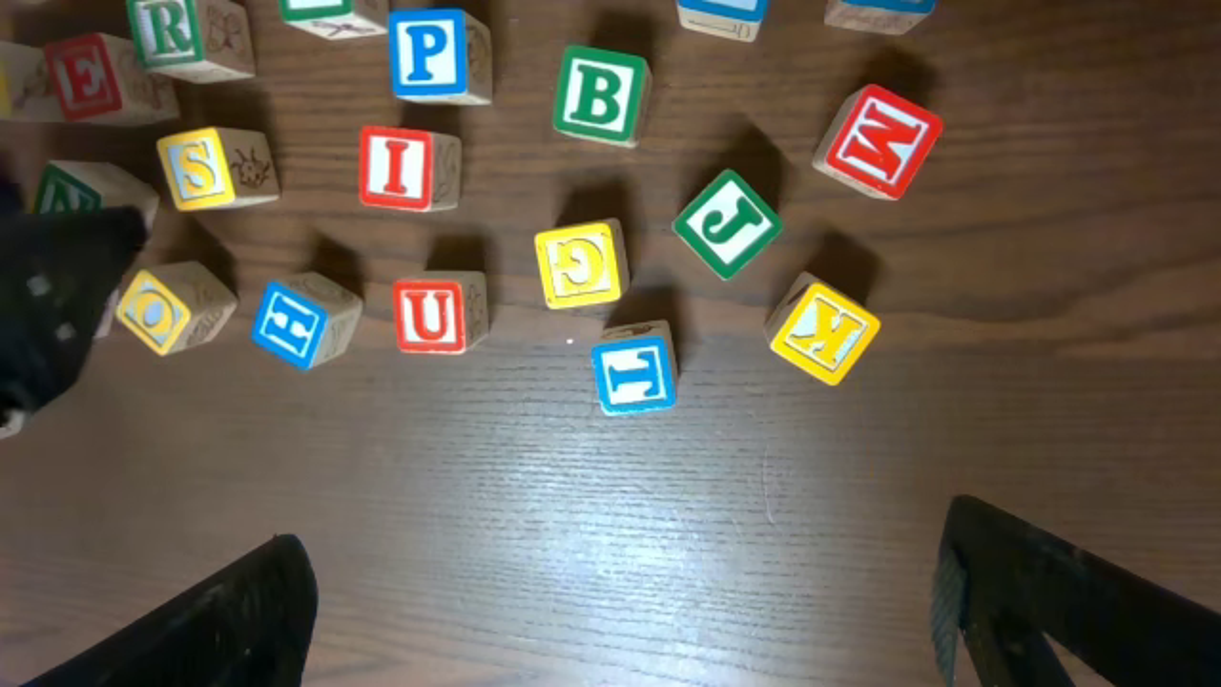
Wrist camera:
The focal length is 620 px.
Trimming the picture from its left side, which would disappear sooner: the blue-framed block at <426, 88> or the yellow block at <828, 331>?
The blue-framed block
Suppose a tracker confused the two and placed the blue-framed block at <426, 88> at the yellow block at <828, 331>'s location. In the image, is its error toward the left or right?
Right
If objects were handed over in order from the top of the image to the bottom, which of the blue-framed block at <426, 88> or the yellow block at <828, 331> would be handed over first?
The blue-framed block
